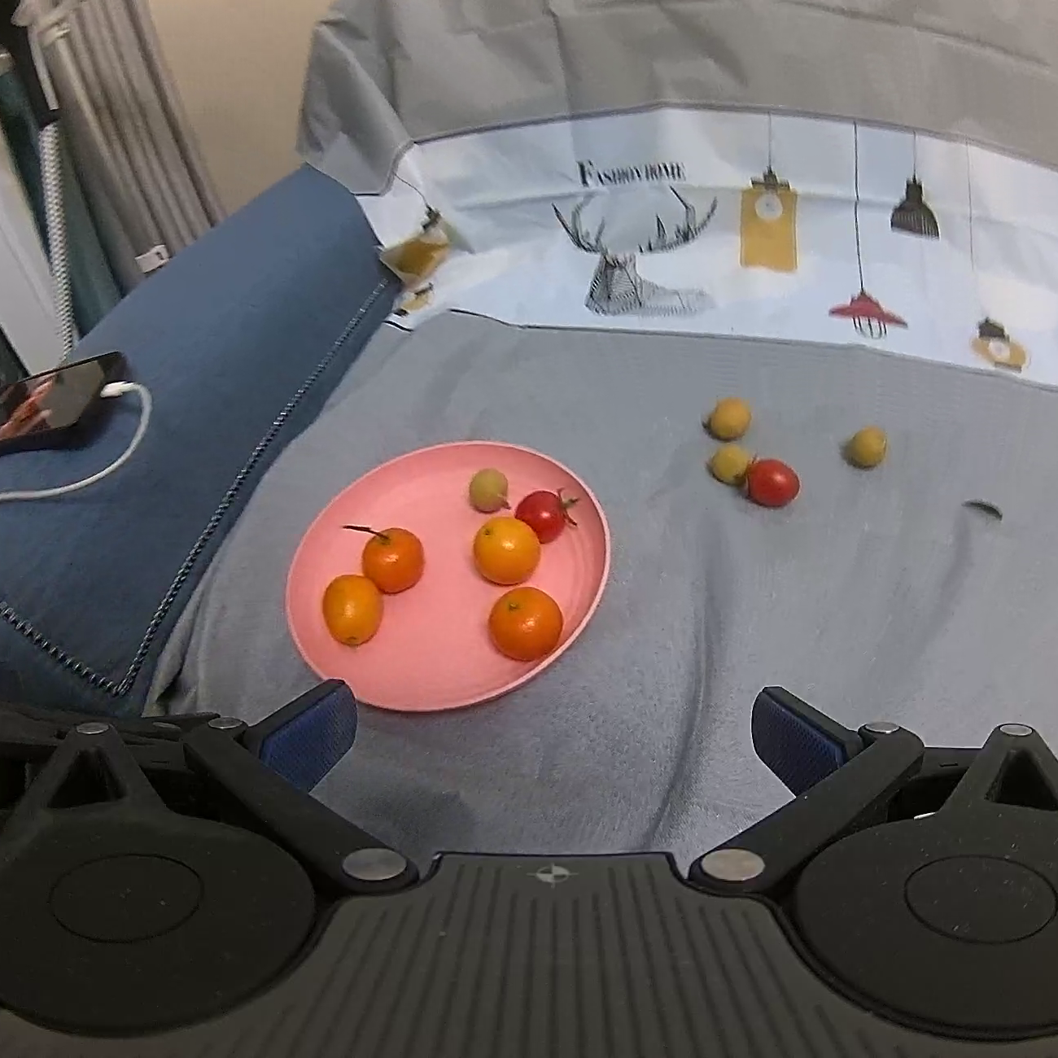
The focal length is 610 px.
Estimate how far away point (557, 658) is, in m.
0.33
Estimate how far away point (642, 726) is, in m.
0.30
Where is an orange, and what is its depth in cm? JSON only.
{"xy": [526, 618], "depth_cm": 31.1}
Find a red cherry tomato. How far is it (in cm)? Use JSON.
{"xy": [771, 483], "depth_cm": 36.8}
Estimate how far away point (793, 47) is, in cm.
42.3
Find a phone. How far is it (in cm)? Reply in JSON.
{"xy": [47, 409], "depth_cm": 28.3}
